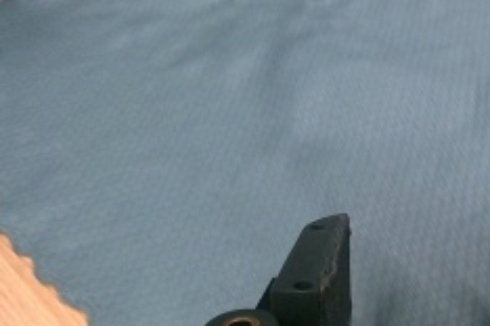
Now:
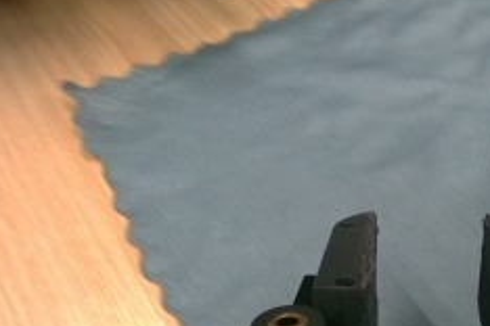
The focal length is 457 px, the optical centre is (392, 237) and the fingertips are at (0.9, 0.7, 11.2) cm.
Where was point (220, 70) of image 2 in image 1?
[29, 10]
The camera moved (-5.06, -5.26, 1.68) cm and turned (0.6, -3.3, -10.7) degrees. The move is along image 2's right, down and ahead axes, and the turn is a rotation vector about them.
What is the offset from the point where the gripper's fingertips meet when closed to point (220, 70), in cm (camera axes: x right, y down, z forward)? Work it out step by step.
In image 1: (29, 10)
Lens distortion: small
Corrected for the turn = (29, 10) rotated by (-0.6, 3.3, 10.7) degrees = (117, -33)
Parallax in x = 117 - 220 = -103 px
Pixels from centre = 117 - 392 = -275 px
Depth = (focal length × move right - pixels from centre × move ahead) / parallax = (457 × (-5.06) - (-275) × 1.68) / (-103) = (-2312.42 - (-462)) / (-103) = -1850.42 / (-103) = 18.0 cm
Right of the camera = (x - centre x) × depth / focal length = (220 - 392) × 18.0 / 457 = -6.8 cm
Down from the camera = (y - centre y) × depth / focal length = (70 - 237) × 18.0 / 457 = -6.6 cm
Offset = (right, down, depth) - fingertips = (-6.8, -6.6, 18.0) - (0.9, 0.7, 11.2) = (-7.7, -7.3, 6.8) cm
Between the fingers? no
